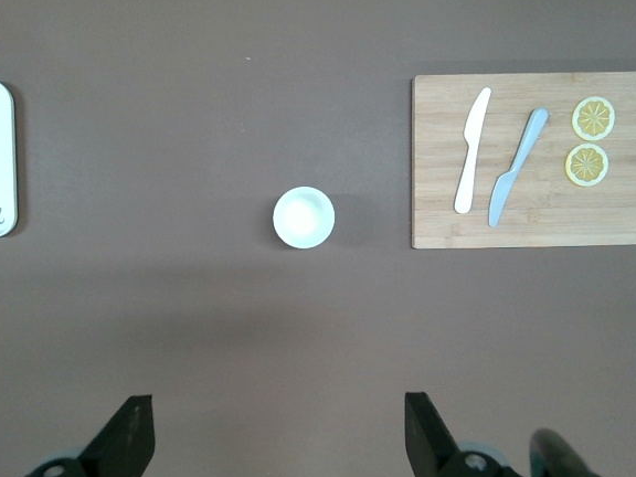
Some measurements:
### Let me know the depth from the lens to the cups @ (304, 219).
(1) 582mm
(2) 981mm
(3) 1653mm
(1)

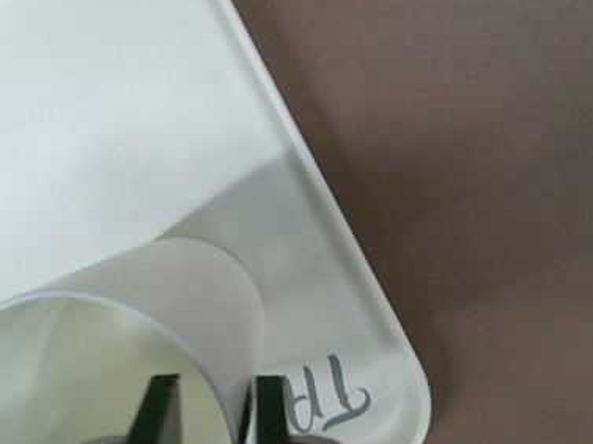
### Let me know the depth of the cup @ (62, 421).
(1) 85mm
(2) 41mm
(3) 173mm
(3)

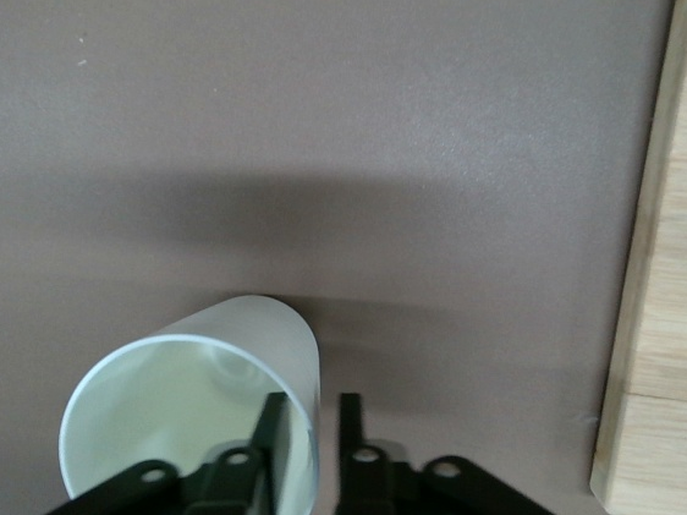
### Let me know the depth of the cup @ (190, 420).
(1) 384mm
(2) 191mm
(2)

